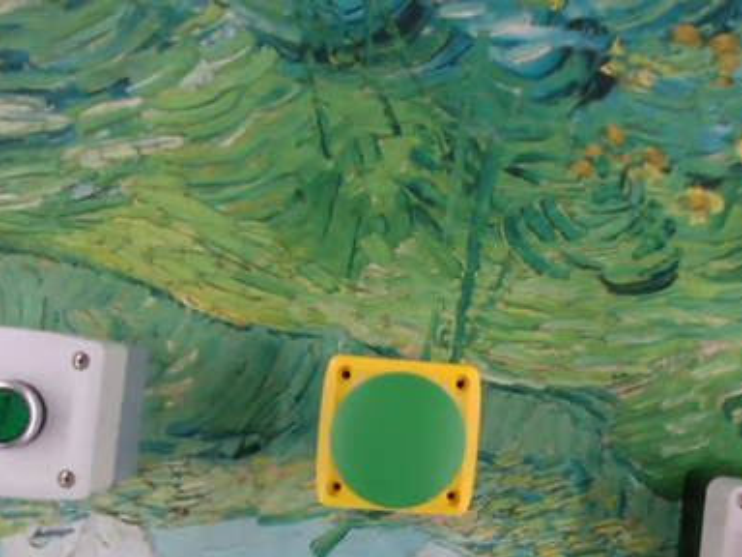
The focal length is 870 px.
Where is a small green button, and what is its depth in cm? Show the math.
Location: (399, 424)
Edge pixels: (331, 440), (464, 440)
Apparent size = 464 − 331 = 133 px
Actual size ≈ 5.9 cm
Depth = focal length × actual size ÷ apparent size = 870 × 5.9 ÷ 133 = 38.6 cm
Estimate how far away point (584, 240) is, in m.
0.472
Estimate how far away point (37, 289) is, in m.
0.464
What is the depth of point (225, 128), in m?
0.466
